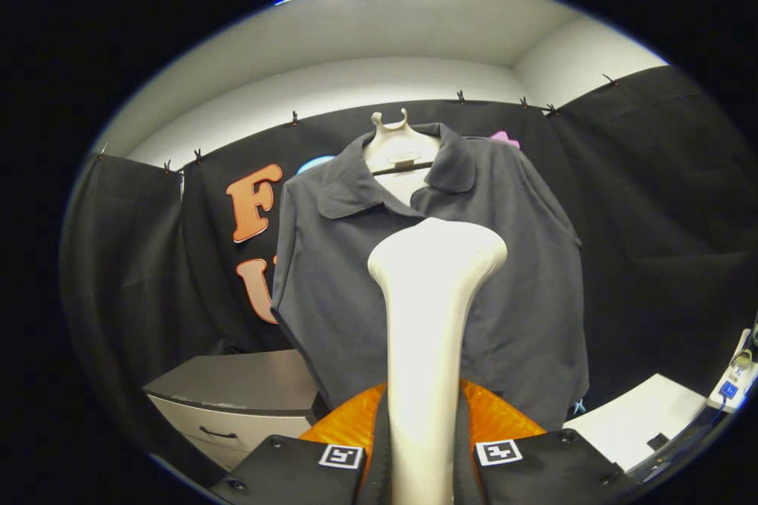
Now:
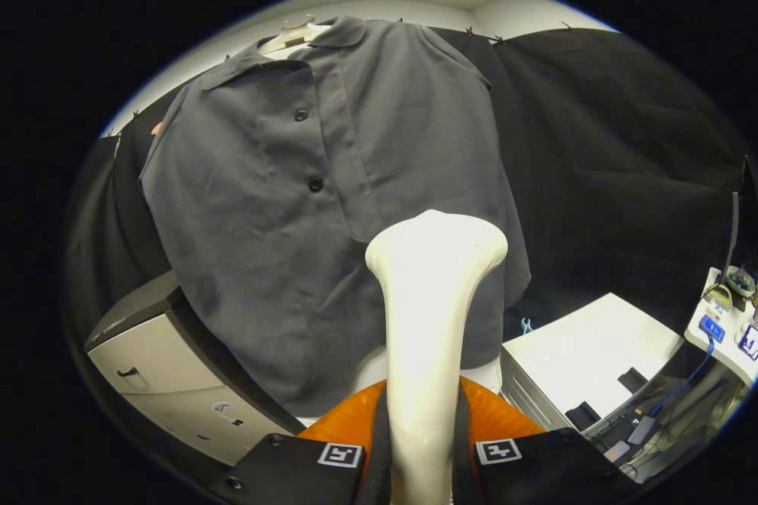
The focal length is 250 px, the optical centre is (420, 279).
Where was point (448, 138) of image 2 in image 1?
[550, 304]
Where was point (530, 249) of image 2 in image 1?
[591, 338]
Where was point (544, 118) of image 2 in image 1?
[603, 209]
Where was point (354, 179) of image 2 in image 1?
[482, 339]
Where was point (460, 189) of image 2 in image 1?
[554, 343]
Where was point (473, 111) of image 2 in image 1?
[570, 279]
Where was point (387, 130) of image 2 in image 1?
[507, 298]
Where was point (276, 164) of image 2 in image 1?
hidden
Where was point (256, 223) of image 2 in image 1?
hidden
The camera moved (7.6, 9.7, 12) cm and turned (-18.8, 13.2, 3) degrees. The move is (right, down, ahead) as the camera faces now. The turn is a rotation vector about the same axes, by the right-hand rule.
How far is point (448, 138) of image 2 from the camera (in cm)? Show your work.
Match in image 1: (550, 304)
Lens distortion: too large to triangulate
Estimated depth ~ 23.2 cm
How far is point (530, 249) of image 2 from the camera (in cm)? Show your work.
Match in image 1: (591, 338)
Lens distortion: too large to triangulate
Estimated depth ~ 114.5 cm
